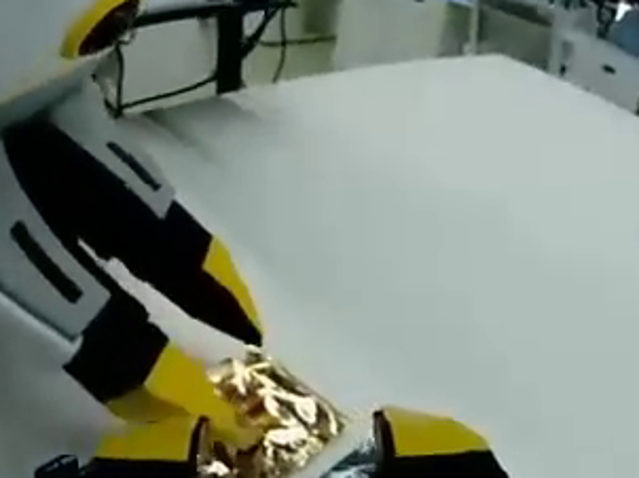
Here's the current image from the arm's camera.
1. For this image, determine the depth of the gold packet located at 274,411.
190 millimeters
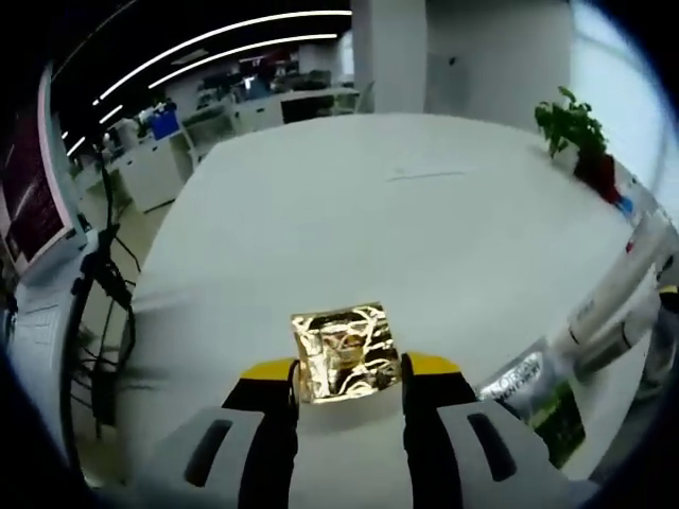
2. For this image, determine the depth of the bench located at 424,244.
267 millimeters
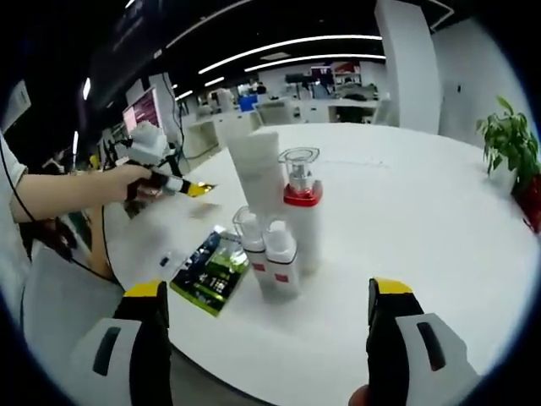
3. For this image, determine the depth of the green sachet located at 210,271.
274 millimeters
